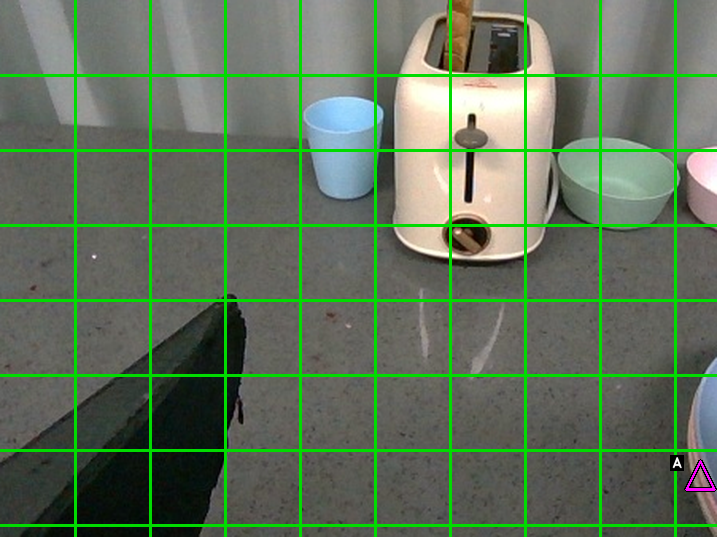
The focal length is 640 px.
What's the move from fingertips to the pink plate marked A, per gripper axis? Right: 123 mm; down: 223 mm; forward: 129 mm.
